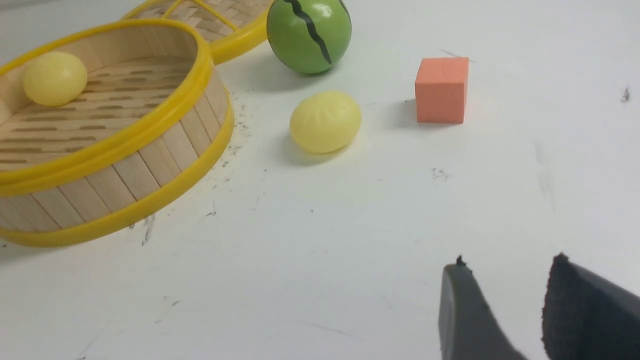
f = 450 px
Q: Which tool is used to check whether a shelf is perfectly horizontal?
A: A spirit level
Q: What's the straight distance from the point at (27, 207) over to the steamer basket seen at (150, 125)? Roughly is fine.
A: 10 cm
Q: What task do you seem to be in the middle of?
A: Possibly sorting toy food into a basket
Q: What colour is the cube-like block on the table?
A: Orange-red
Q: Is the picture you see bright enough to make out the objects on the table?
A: Yes, the scene is brightly and evenly lit, though the image is slightly soft.
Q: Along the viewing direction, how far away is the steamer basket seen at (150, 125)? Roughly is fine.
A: 30 cm
